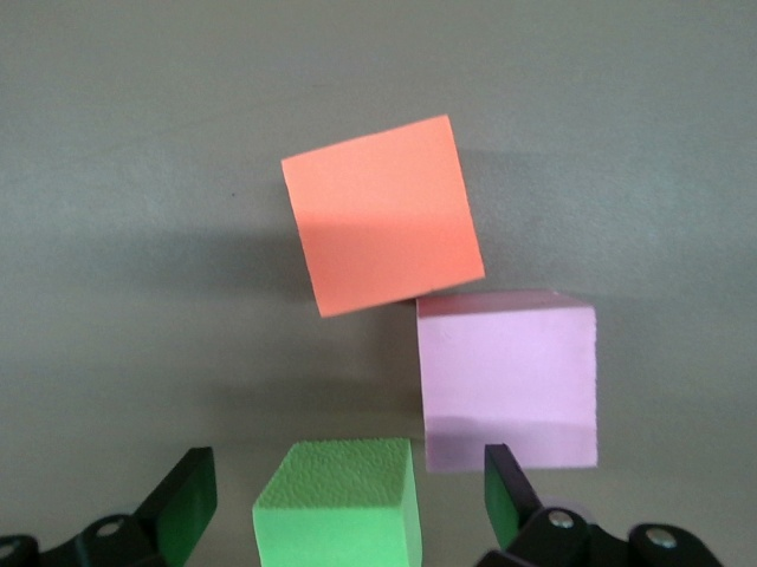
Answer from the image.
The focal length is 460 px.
1. To guide a person at the camera from the green block seen at x=337, y=507 to the pink block seen at x=509, y=357, do I say go right or left?
right
2. If the robot pushed the green block seen at x=337, y=507 sideways toward the pink block seen at x=509, y=357, would it push to the right or left, as seen by the camera?
right
3. If you crop this photo from the top edge downward, is the pink block seen at x=509, y=357 the last of the two to be cut away, compared with the green block seen at x=337, y=507?
no
